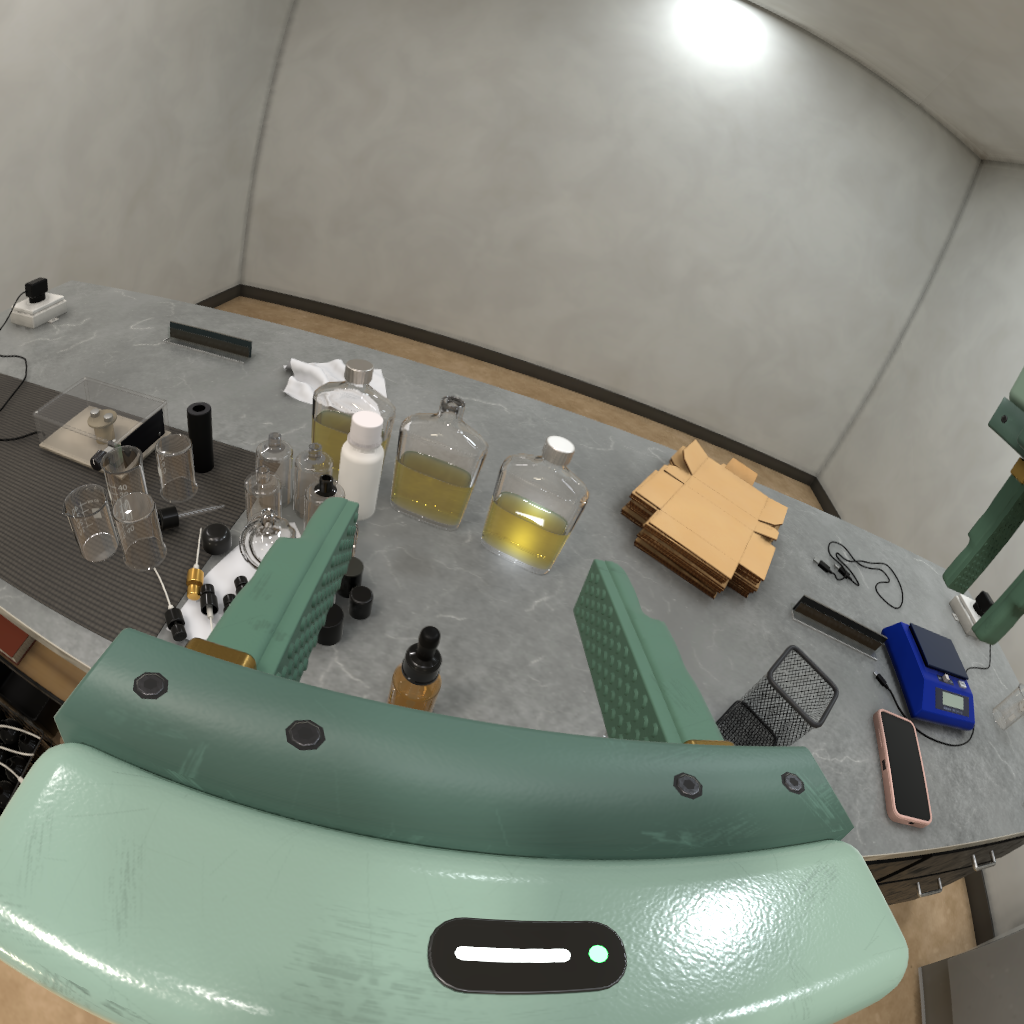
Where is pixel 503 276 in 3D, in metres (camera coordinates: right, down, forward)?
(-0.046, -1.271, 2.567)

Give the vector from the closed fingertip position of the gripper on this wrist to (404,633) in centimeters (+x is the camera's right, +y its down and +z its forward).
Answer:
(-8.0, 9.0, 27.2)

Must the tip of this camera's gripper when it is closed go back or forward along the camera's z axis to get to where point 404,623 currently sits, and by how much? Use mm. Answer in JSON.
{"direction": "forward", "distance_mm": 280}

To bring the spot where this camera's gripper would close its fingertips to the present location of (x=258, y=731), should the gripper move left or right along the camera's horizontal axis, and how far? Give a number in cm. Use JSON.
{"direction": "left", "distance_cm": 1.7}

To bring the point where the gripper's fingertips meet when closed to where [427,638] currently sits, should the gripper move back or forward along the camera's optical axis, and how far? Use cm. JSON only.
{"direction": "forward", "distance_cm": 14.2}

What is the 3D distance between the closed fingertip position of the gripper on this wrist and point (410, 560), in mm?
352

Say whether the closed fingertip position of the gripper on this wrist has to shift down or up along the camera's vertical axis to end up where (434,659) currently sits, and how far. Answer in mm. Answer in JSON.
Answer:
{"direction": "down", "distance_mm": 79}

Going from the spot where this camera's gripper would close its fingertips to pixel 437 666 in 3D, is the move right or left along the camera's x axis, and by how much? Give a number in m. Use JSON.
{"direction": "left", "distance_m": 0.035}

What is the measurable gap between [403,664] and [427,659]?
2.1cm

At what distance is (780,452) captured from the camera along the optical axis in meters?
2.935

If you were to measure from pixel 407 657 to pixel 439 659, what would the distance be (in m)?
0.020

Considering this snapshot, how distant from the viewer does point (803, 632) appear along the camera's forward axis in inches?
22.93

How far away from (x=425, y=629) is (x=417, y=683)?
0.141ft

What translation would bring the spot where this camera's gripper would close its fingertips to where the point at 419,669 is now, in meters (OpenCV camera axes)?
(-0.045, 0.084, 0.153)

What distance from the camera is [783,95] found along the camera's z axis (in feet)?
5.638

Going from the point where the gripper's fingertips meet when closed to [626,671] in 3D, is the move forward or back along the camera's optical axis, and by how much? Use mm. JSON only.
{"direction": "back", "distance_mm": 40}

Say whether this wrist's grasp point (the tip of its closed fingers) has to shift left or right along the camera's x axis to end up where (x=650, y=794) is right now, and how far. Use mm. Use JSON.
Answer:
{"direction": "right", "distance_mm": 30}

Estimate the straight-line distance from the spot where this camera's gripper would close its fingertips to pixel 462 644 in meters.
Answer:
0.300

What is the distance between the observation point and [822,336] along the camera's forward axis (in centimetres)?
245.5

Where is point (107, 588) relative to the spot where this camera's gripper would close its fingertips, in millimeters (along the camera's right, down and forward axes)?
(-338, 52, 192)
